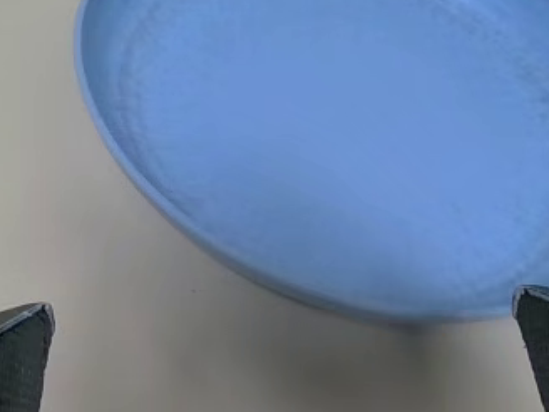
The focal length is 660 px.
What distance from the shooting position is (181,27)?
0.825 feet

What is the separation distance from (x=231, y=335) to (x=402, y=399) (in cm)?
4.9

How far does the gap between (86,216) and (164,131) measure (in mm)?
42

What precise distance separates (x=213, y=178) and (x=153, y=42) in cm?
6.2

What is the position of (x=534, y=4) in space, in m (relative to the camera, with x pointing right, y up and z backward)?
(0.103, 0.079, -0.282)

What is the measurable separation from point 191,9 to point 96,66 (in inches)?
2.30

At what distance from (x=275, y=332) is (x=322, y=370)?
0.017 metres

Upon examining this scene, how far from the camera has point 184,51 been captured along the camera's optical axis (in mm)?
246

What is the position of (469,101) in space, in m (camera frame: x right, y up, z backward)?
(0.076, 0.040, -0.272)

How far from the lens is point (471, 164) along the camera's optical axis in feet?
0.816

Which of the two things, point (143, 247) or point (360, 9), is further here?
point (360, 9)

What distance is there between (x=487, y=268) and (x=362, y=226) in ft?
0.136

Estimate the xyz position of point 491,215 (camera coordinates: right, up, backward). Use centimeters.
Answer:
(7.4, -0.4, -23.4)

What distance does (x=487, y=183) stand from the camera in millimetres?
244

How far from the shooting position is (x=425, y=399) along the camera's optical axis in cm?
17.9

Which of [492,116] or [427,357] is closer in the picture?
[427,357]

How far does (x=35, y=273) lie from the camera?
0.176 metres

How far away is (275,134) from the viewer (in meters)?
0.233

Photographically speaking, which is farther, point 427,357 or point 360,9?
point 360,9

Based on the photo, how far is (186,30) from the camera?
25.2 centimetres

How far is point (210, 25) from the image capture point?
0.850 ft
